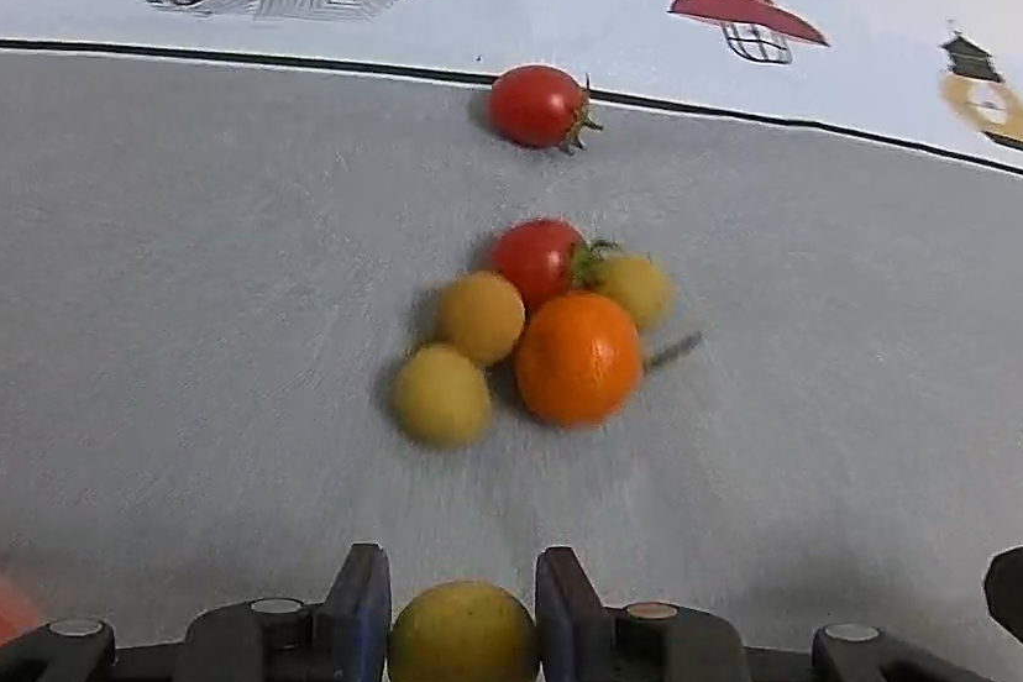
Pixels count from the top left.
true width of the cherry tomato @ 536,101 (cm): 3.5
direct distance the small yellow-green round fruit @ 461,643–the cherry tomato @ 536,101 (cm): 23.3
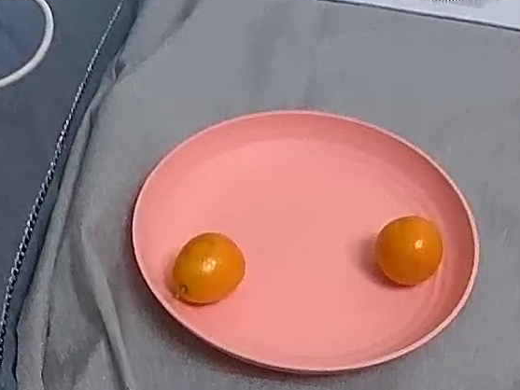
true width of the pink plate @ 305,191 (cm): 19.9
